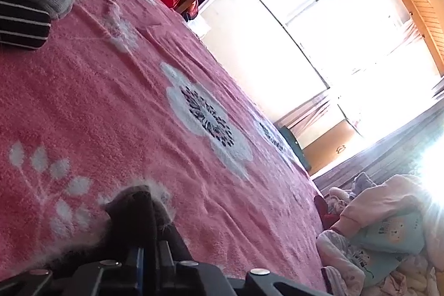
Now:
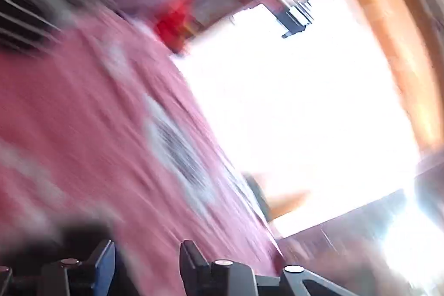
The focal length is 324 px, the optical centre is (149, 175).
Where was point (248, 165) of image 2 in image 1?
[279, 114]
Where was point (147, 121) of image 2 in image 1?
[166, 88]
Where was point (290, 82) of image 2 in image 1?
[305, 25]
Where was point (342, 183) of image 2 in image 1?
[375, 119]
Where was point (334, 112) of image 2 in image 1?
[354, 48]
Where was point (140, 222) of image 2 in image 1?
[176, 196]
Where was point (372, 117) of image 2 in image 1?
[392, 48]
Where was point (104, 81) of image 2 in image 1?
[113, 56]
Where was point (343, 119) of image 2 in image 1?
[364, 53]
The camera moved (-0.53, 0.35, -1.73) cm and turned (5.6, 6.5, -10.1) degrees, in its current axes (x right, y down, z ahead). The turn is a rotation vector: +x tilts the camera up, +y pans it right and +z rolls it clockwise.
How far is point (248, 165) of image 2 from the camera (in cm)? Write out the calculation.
In image 1: (279, 114)
Lens distortion: too large to triangulate
Depth ~ 358.3 cm
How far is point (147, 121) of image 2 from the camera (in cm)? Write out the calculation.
In image 1: (166, 88)
Lens distortion: small
With the camera's turn undone = (166, 88) rotated by (-5.6, -6.5, 10.1) degrees = (141, 122)
Shift in x = 141 - 147 = -6 px, too small to triangulate
Depth ~ 46.5 cm
